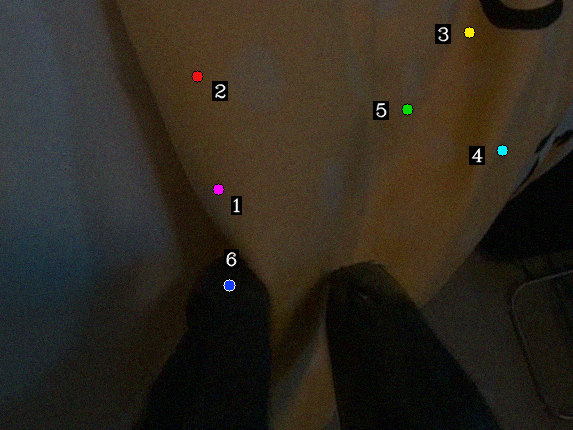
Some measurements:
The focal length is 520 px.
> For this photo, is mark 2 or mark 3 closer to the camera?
Mark 2.
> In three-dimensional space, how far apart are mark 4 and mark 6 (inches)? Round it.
About 4 inches.
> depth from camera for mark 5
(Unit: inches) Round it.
About 5 inches.
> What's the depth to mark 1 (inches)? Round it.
About 3 inches.
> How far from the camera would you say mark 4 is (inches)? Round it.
About 6 inches.
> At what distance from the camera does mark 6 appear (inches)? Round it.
About 3 inches.
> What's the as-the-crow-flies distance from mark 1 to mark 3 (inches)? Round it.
About 4 inches.
